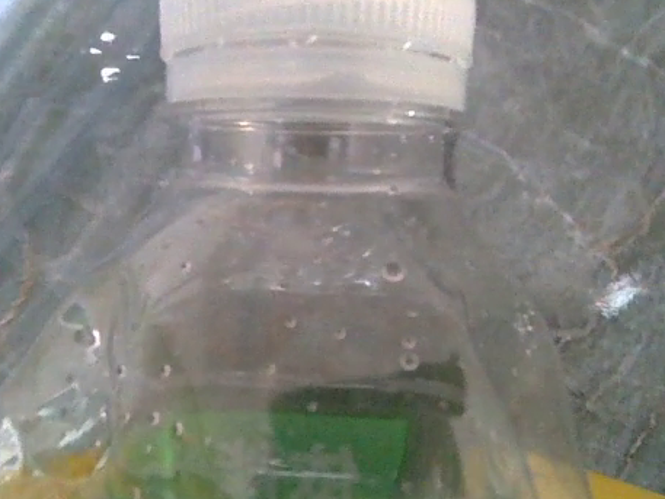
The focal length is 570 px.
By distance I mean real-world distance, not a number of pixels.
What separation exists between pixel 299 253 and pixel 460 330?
1.09 inches

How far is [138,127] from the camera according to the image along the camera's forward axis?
9.7cm

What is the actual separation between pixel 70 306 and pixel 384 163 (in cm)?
6.2

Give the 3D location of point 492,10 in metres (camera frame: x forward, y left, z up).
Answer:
(0.091, -0.025, 0.038)

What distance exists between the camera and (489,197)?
0.10 m

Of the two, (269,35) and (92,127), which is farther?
(92,127)

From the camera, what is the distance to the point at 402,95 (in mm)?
79

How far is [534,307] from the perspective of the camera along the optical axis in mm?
97

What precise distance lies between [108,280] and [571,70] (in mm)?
85

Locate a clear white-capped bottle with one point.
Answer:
(300, 392)

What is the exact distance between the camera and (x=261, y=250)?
3.34 inches

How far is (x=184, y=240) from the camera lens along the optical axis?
0.09 meters

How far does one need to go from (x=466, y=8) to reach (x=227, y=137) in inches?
1.54

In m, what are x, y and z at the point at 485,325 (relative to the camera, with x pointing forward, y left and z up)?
(0.093, -0.024, -0.012)

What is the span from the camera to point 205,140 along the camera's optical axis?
89 millimetres

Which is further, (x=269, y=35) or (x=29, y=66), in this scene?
(x=29, y=66)

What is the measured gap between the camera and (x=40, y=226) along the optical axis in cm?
10.0
